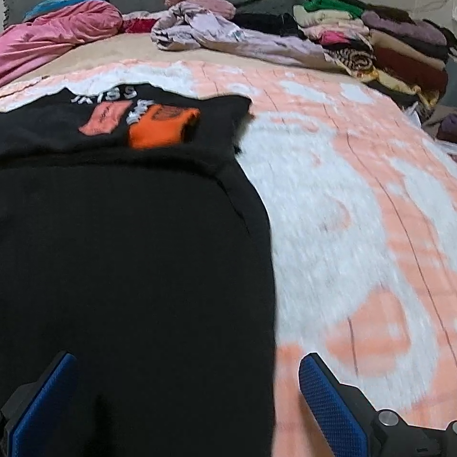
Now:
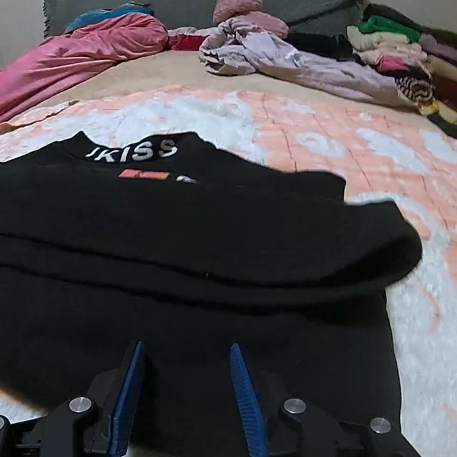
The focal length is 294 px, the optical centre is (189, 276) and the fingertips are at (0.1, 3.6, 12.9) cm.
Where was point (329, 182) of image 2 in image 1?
[240, 100]
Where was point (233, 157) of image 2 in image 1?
[175, 94]
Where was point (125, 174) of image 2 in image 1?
[100, 109]
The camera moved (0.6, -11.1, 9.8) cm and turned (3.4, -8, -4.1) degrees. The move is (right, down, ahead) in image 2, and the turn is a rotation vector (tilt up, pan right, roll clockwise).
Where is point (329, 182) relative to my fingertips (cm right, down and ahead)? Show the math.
Same point in image 1: (240, 100)
Lens distortion: too large to triangulate
Depth by eye: about 20.1 cm
Right of the camera: about 10.9 cm
Down from the camera: about -7.3 cm
Offset = (right, down, depth) - fingertips = (10.9, -7.3, 20.1) - (0.1, 3.6, 12.9) = (10.8, -10.9, 7.2) cm
Is that point where the fingertips would close? no
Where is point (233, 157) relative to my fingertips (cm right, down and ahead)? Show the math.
Same point in image 1: (175, 94)
Lens distortion: too large to triangulate
Depth by eye: about 24.5 cm
Right of the camera: about 4.0 cm
Down from the camera: about -10.6 cm
Offset = (right, down, depth) - fingertips = (4.0, -10.6, 24.5) - (0.1, 3.6, 12.9) = (3.9, -14.2, 11.6) cm
Is that point where the fingertips would close? no
